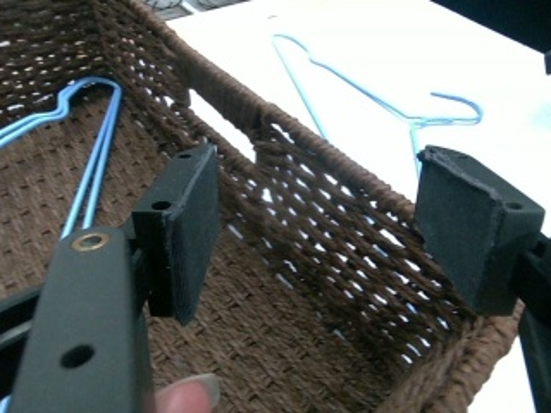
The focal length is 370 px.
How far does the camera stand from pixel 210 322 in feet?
0.754

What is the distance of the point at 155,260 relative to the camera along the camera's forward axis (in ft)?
0.266

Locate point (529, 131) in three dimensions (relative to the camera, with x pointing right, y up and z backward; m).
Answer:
(0.280, 0.083, -0.395)

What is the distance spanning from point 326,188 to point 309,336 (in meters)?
0.098

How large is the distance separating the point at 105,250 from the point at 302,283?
7.31 inches

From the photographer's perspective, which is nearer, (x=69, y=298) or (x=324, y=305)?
(x=69, y=298)

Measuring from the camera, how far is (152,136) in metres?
0.335

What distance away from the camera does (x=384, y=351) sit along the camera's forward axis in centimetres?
20.8

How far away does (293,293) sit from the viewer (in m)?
0.247

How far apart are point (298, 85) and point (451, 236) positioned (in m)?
0.346

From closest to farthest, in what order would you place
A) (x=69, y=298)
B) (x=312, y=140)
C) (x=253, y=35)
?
(x=69, y=298) < (x=312, y=140) < (x=253, y=35)

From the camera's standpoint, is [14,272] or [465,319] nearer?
[465,319]

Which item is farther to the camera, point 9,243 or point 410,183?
point 410,183

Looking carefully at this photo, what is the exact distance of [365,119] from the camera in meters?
0.382

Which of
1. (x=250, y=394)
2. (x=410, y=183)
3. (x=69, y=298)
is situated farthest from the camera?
(x=410, y=183)

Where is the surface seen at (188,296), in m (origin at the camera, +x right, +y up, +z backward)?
(-0.020, -0.021, -0.088)

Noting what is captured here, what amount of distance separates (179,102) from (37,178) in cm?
12.8

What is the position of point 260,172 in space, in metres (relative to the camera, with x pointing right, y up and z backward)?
(-0.008, 0.020, -0.224)

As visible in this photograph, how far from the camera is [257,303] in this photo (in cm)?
24.0

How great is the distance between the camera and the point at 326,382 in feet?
0.693

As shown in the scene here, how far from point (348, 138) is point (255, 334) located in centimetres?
21.3

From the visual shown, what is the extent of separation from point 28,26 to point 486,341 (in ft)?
1.223

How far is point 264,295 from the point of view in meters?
0.245
